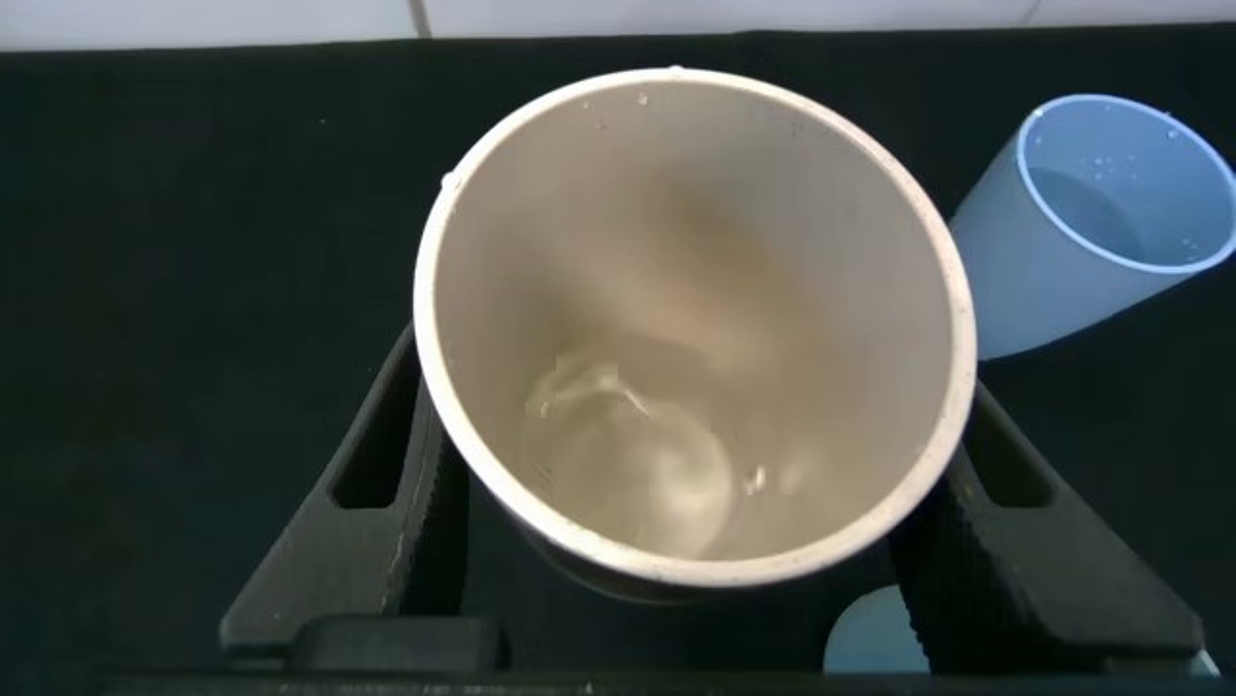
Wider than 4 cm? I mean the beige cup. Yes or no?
Yes.

